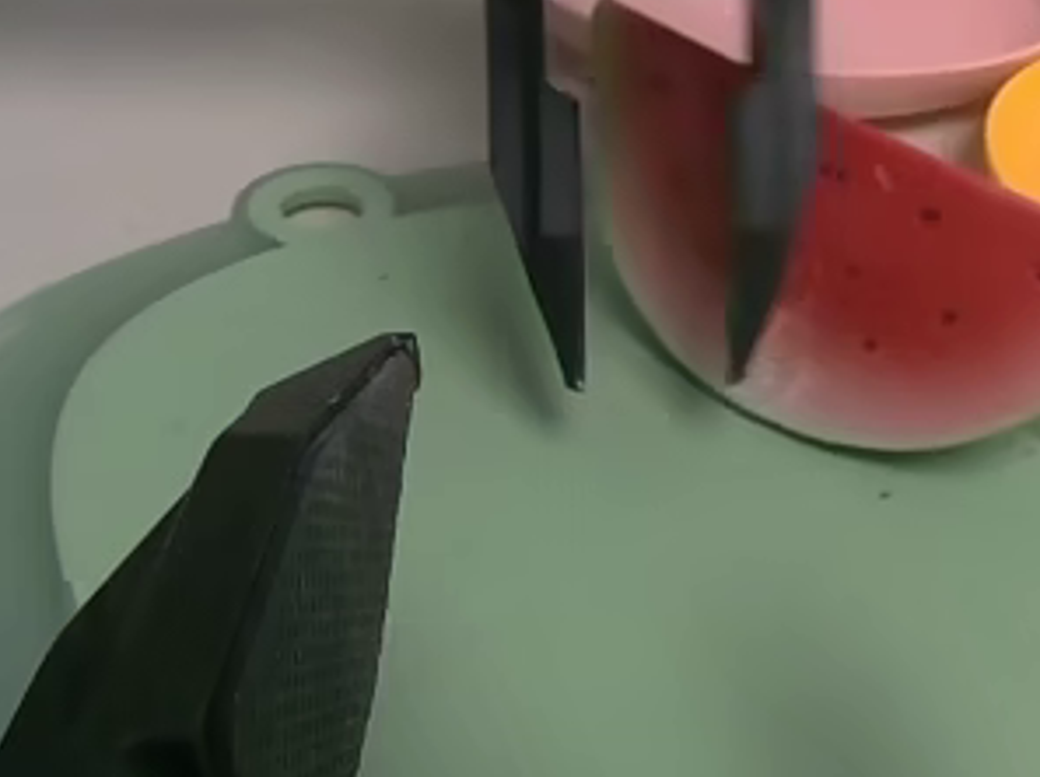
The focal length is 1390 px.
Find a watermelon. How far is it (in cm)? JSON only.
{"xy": [954, 309], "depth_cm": 25.3}
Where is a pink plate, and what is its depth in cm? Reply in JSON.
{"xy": [929, 22], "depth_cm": 44.4}
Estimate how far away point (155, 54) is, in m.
0.386
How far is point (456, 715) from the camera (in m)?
0.210
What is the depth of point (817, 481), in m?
0.263
